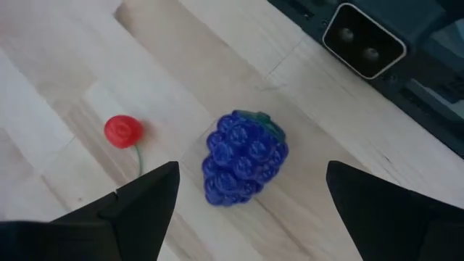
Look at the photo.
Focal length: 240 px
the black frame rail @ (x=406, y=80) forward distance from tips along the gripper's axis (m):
0.063
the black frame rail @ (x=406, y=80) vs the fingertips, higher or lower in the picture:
higher
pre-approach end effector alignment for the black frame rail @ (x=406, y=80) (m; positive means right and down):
[+0.106, -0.035]
